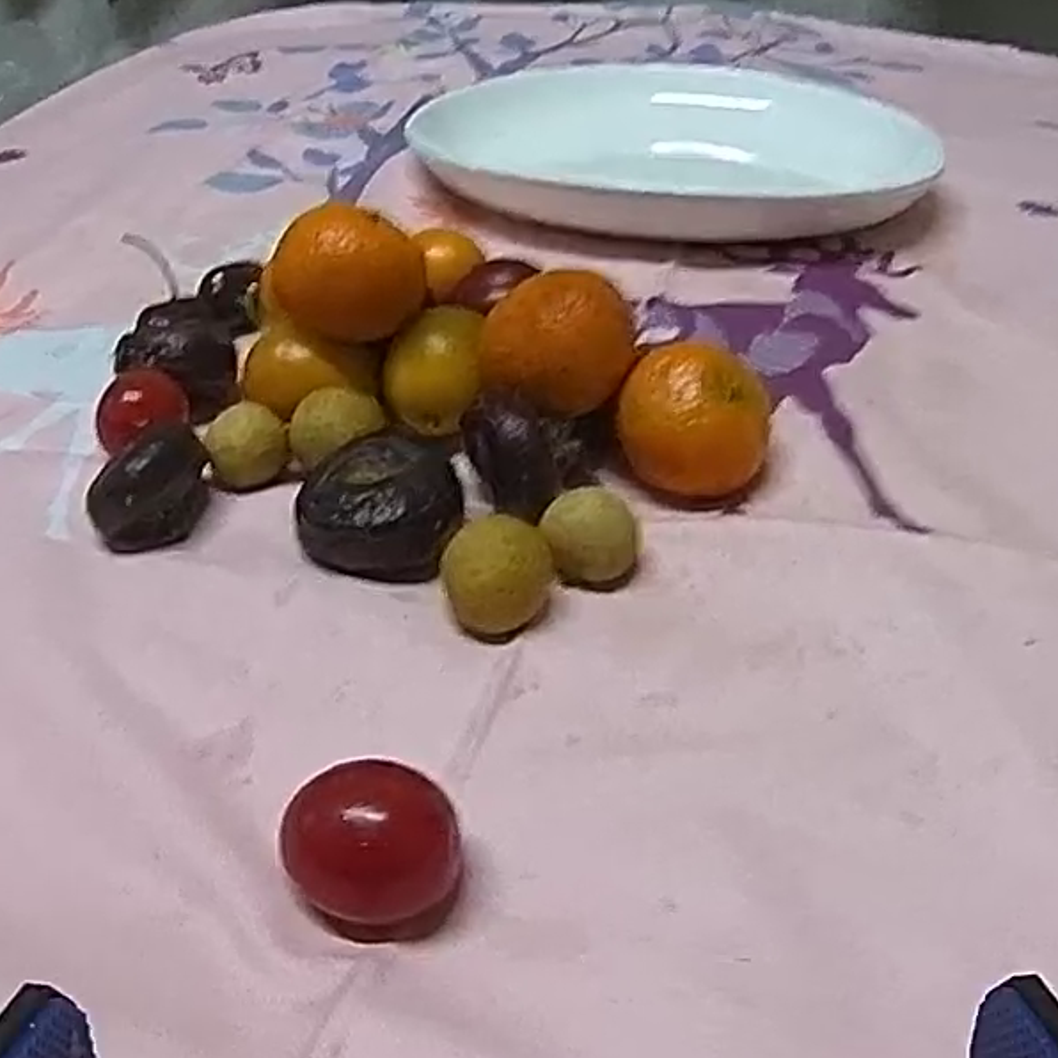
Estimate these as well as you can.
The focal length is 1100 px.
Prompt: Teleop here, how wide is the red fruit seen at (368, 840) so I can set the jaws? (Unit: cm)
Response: approx. 3.2 centimetres

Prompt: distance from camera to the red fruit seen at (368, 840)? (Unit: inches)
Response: approx. 7.1 inches

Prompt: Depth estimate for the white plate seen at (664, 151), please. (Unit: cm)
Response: approx. 51.1 centimetres

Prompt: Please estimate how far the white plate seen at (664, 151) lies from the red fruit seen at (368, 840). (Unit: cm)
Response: approx. 45.5 centimetres

